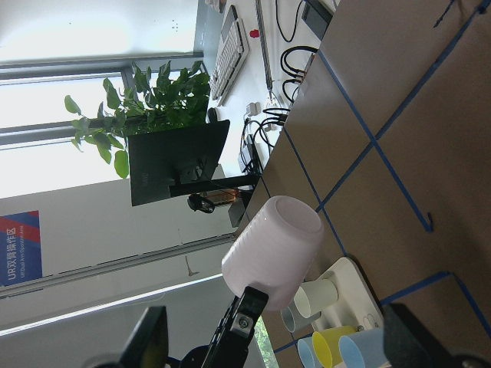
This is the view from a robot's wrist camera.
What gripper opening do I need for the paper cup @ (270, 258)? Round it. Use a full sentence. The paper cup @ (270, 258) has a width of 7 centimetres.
If I'm looking through this camera, how far away is the paper cup @ (270, 258)? Round it. Use a full sentence. The distance between the camera and the paper cup @ (270, 258) comes out to 30 centimetres.
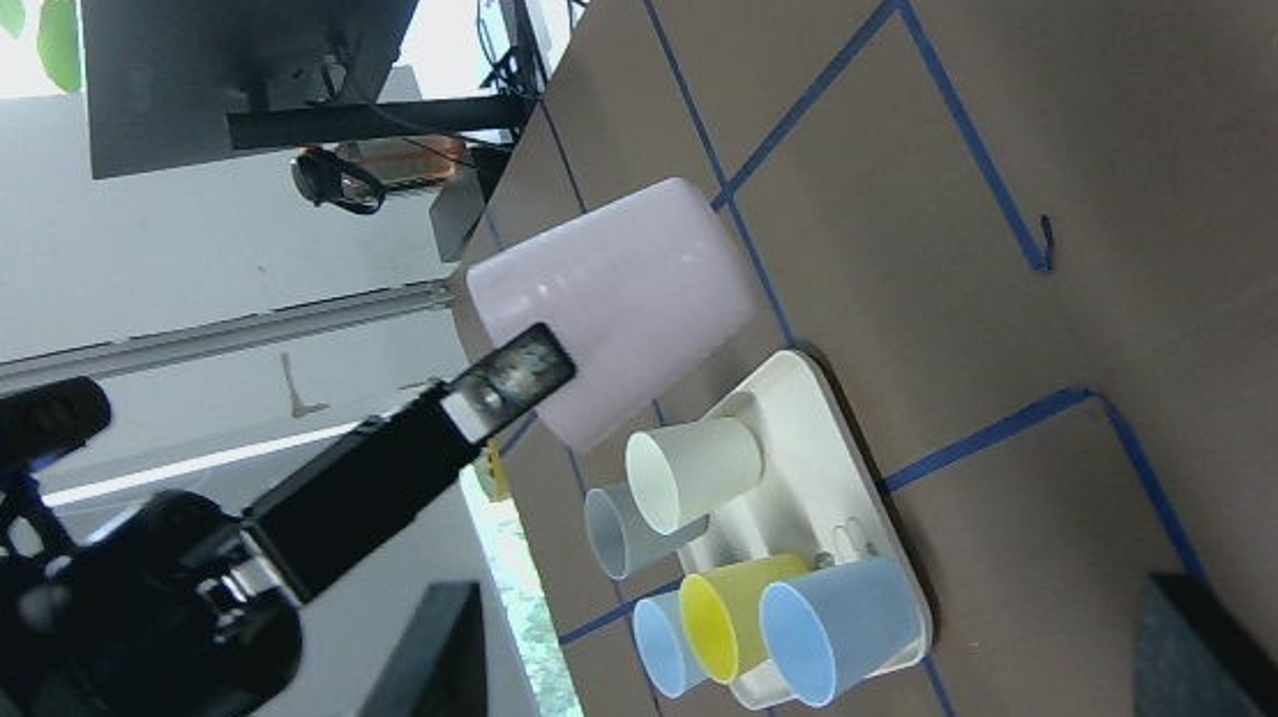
If I'm looking through this camera, how far away is the pale blue cup @ (836, 623)? Round it. Use a full sentence. The distance between the camera and the pale blue cup @ (836, 623) comes out to 65 centimetres.
